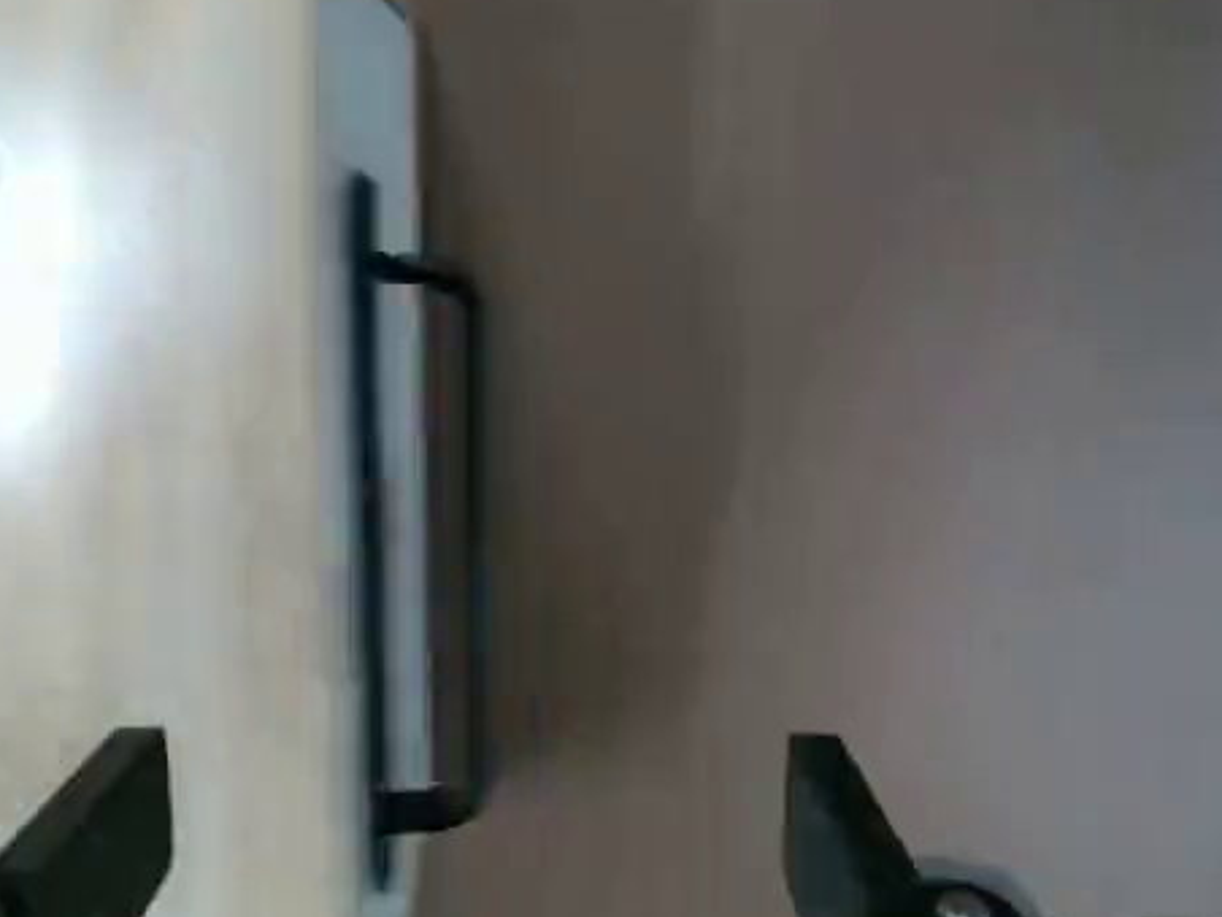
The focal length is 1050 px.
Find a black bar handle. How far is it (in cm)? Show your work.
Location: (401, 810)
Edge pixels: (417, 257), (426, 830)
Apparent size = √((426 - 417)² + (830 - 257)²) = 573 px
Physical size ≈ 17.0 cm
Distance = focal length · physical size / apparent size = 1050 · 17.0 / 573 = 31.2 cm
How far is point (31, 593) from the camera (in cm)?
23.5
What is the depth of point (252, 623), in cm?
23.3
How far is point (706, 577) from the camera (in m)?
0.44
